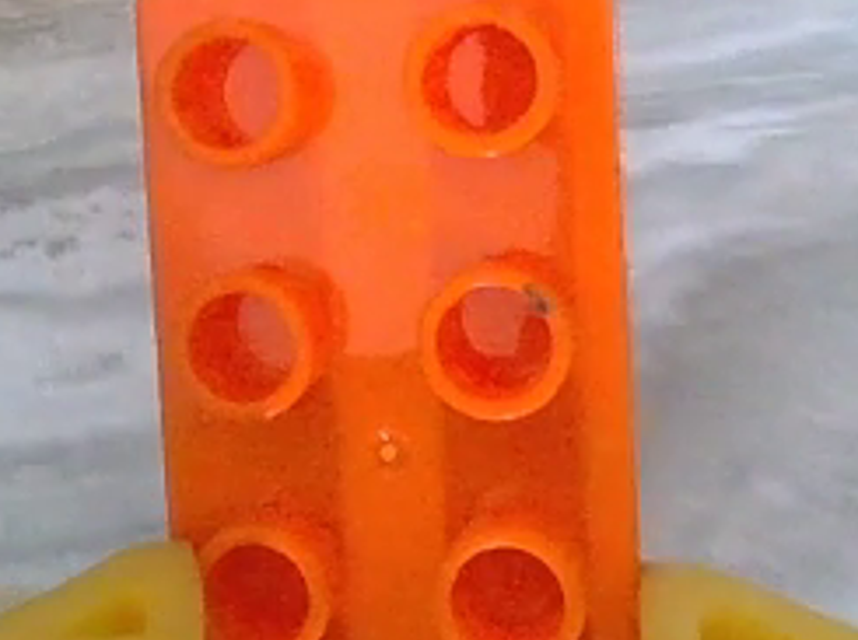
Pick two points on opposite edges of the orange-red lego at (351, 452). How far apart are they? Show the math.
Real size ~ 3.0 cm
Endpoints: (165, 462), (630, 438)
Size in the image = sqrt((630 - 165)**2 + (462 - 438)**2) = 466 px
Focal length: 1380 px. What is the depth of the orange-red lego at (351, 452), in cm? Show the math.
Depth = focal length * real size / size in the image = 1380 * 3.0 / 466 = 8.9 cm
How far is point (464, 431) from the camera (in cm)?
8.6
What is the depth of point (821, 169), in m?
0.136
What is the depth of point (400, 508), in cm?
8.7
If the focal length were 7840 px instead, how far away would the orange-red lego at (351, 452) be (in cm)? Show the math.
Depth = focal length * real size / size in the image = 7840 * 3.0 / 466 = 50.5 cm
